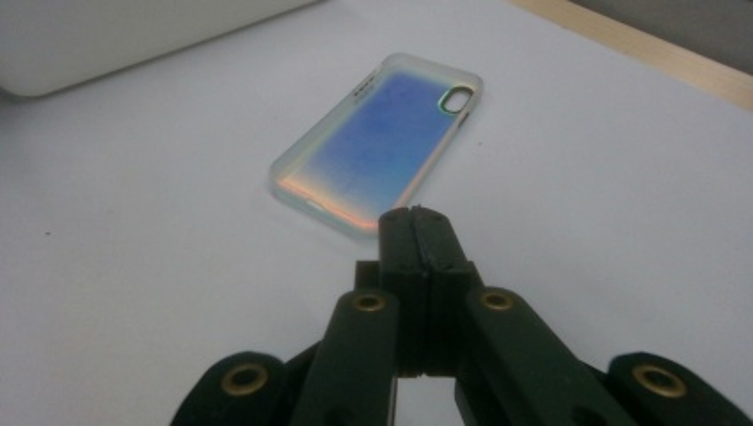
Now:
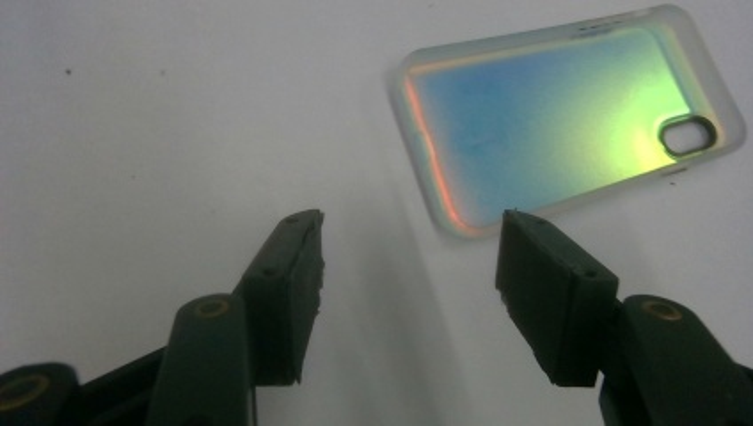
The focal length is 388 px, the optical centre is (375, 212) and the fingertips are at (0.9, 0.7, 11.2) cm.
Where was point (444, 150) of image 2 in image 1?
[330, 199]
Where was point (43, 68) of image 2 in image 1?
[31, 237]
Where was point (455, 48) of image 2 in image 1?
[300, 148]
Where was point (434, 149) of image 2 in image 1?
[323, 202]
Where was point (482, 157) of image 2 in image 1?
[356, 187]
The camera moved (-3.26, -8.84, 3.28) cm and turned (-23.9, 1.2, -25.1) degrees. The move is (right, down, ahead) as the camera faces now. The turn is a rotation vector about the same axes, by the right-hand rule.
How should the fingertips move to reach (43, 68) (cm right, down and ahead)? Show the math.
Same point in image 1: (31, 237)
Lens distortion: small
Without the rotation = (31, 237) rotated by (23.9, -1.2, 25.1) degrees = (25, -112)
Parallax in y = -112 - 68 = -180 px
Pixels from centre = -112 - 212 = -324 px
Depth = (focal length * move down - pixels from centre * move ahead) / parallax = (388 * (-8.84) - (-324) * 3.28) / (-180) = (-3429.92 - (-1062.72)) / (-180) = -2367.2 / (-180) = 13.2 cm
Right of the camera = (x - centre x) * depth / focal length = (43 - 375) * 13.2 / 388 = -11.3 cm
Down from the camera = (y - centre y) * depth / focal length = (68 - 212) * 13.2 / 388 = -4.9 cm
Offset = (right, down, depth) - fingertips = (-11.3, -4.9, 13.2) - (0.9, 0.7, 11.2) = (-12.2, -5.6, 2.0) cm
Between the fingers? no
